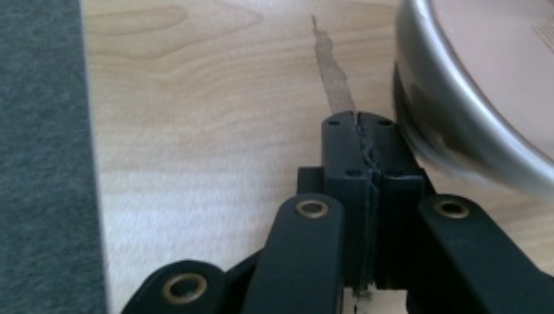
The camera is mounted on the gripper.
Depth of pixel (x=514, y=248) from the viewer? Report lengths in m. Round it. Approx. 0.06 meters.
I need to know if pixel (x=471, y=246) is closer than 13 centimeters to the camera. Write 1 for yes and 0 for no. 1
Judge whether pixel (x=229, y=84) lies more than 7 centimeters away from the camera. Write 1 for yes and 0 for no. 1
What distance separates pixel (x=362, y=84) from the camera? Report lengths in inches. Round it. Approx. 5 inches.
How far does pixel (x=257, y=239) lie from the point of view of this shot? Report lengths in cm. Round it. Approx. 11 centimeters.
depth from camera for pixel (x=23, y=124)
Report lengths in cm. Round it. Approx. 76 centimeters.
